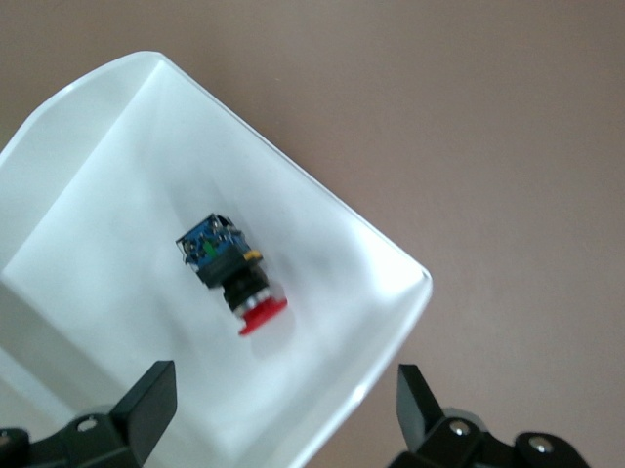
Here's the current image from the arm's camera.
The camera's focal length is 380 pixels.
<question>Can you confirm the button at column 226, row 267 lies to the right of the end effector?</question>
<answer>no</answer>
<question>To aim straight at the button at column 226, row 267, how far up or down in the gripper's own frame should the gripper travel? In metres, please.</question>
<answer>up by 0.029 meters</answer>
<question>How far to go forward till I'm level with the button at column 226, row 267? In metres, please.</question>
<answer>0.086 meters</answer>
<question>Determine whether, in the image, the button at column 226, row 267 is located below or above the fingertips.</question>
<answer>above</answer>
